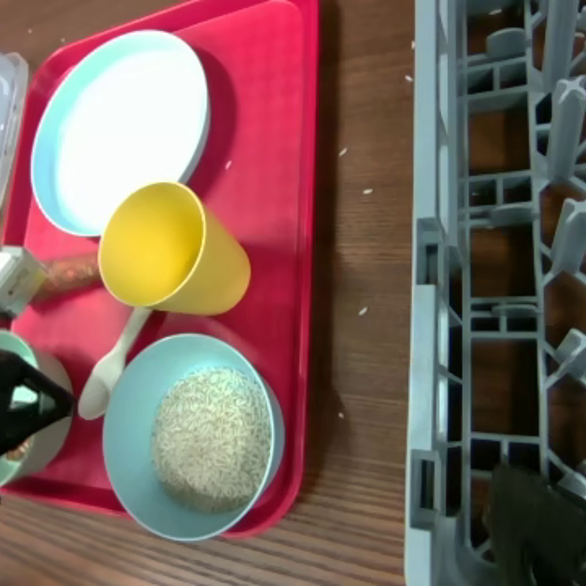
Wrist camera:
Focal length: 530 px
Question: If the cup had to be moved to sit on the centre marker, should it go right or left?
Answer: right

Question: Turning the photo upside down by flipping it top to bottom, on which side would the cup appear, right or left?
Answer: left

